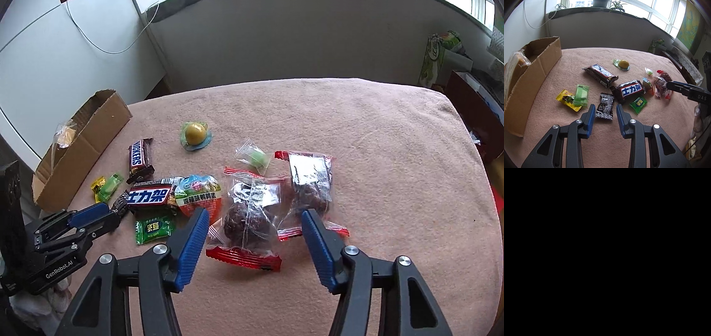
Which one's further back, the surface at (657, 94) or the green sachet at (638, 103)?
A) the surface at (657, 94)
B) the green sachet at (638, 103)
A
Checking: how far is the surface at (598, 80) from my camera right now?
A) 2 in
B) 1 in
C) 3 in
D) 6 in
D
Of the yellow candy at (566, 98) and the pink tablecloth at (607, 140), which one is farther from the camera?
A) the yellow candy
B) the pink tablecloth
A
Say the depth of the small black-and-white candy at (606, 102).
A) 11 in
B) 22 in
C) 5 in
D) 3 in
C
